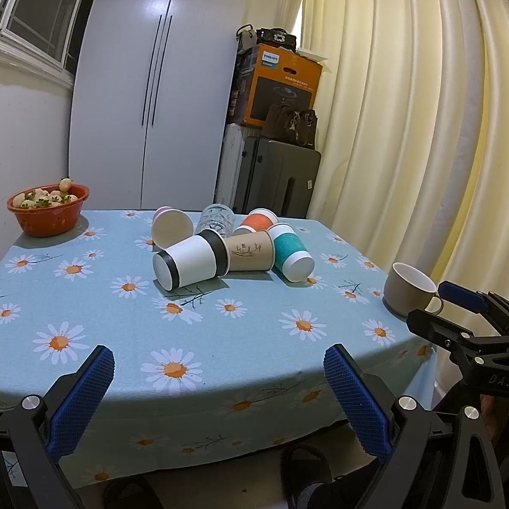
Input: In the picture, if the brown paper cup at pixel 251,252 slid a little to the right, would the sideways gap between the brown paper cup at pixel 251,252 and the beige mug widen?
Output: no
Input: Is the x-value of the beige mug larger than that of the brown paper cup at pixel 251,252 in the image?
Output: yes
